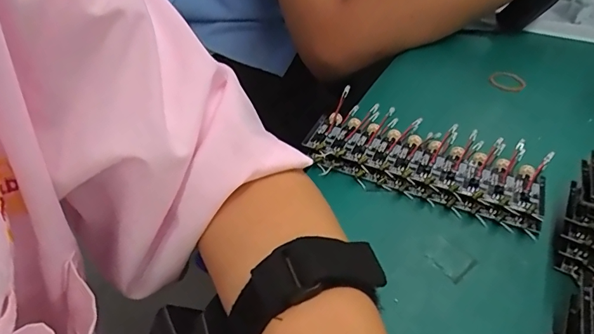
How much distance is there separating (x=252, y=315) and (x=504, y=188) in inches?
7.96

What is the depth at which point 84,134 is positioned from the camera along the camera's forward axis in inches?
7.23

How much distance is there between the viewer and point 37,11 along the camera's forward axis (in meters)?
0.165

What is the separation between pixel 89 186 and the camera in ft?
0.753

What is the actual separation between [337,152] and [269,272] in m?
0.160

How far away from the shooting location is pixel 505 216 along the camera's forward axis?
286 millimetres

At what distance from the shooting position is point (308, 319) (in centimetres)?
15.6

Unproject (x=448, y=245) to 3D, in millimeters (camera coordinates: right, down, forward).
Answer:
(94, 49, 277)

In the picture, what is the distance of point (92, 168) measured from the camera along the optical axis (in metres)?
0.189

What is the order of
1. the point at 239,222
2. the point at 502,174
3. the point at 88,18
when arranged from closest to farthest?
the point at 88,18 → the point at 239,222 → the point at 502,174

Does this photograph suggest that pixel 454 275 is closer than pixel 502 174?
Yes

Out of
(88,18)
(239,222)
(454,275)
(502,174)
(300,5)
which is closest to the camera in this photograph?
(88,18)

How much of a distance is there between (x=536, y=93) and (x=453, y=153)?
0.822 ft

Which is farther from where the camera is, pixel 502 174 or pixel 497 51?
pixel 497 51

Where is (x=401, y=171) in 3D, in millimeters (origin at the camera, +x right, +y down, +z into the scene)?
(71, 3, 304)

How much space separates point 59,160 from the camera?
0.614 feet

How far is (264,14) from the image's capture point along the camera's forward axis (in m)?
0.635

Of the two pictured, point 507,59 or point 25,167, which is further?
point 507,59

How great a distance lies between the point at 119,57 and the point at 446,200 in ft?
0.711

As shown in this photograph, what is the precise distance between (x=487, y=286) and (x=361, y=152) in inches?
4.69

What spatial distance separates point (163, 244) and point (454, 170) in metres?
0.201

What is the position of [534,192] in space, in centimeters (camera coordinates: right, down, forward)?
(15.7, 1.7, 29.4)

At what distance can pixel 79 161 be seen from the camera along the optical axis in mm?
187
